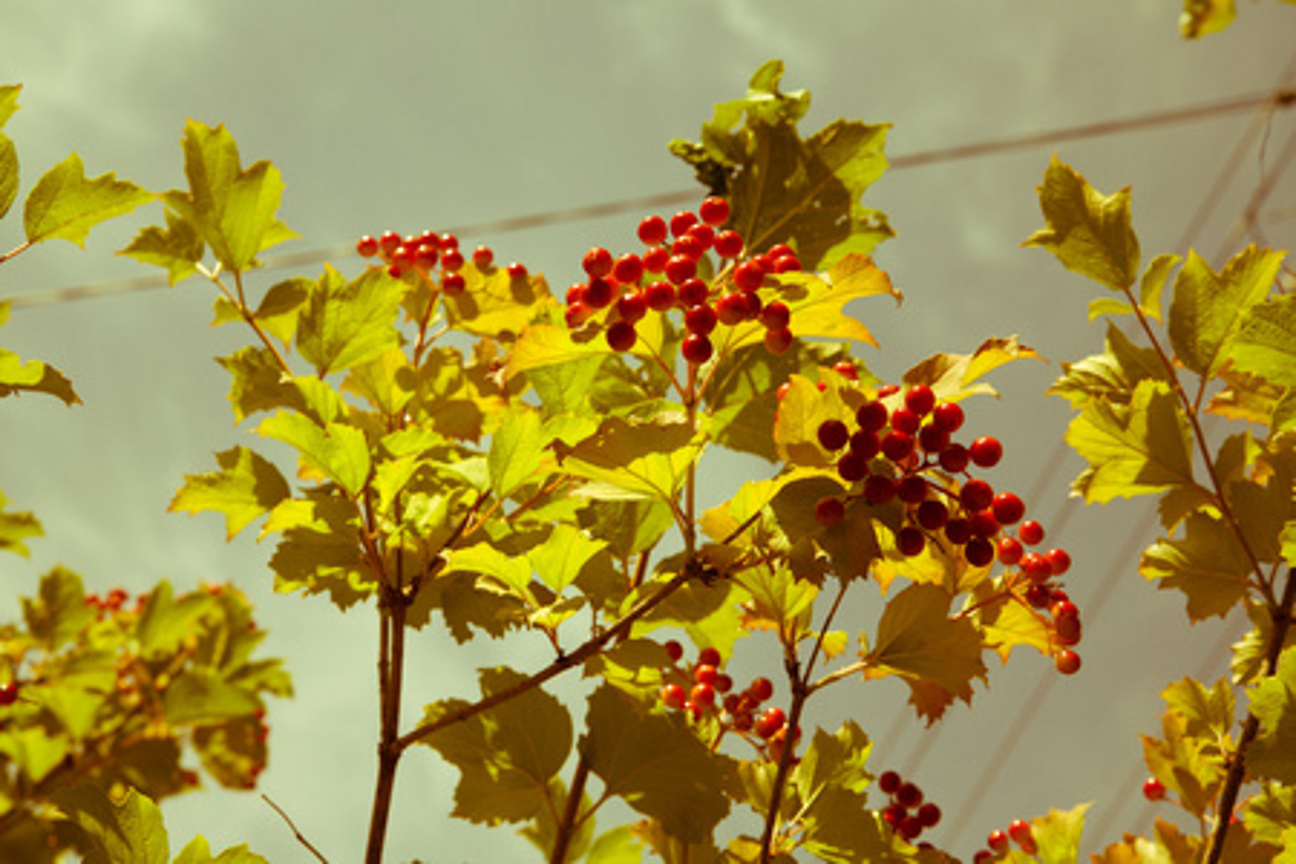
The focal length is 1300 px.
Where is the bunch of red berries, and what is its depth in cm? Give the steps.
Position in the image: (946, 505)
Edge pixels: (856, 416), (1078, 617)
Size in pixels = √((1078 − 856)² + (617 − 416)²) = 299 px
Real size ≈ 8.0 cm
Depth = focal length × real size / size in pixels = 1300 × 8.0 / 299 = 34.8 cm
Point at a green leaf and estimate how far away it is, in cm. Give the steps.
Position in the image: (655, 764)
Edge pixels: (591, 707), (718, 822)
Size in pixels = √((718 − 591)² + (822 − 707)²) = 171 px
Real size ≈ 5.1 cm
Depth = focal length × real size / size in pixels = 1300 × 5.1 / 171 = 38.8 cm
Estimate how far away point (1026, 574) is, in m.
0.400
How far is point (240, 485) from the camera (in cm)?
41.2
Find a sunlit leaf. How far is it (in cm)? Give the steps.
Position in the image: (1087, 228)
Edge pixels: (1046, 171), (1130, 286)
Size in pixels = √((1130 − 1046)² + (286 − 171)²) = 142 px
Real size ≈ 4.6 cm
Depth = focal length × real size / size in pixels = 1300 × 4.6 / 142 = 42.1 cm
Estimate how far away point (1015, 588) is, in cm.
40.3
